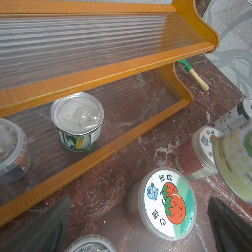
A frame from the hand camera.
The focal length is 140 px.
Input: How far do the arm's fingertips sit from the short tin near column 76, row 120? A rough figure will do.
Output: 16 centimeters.
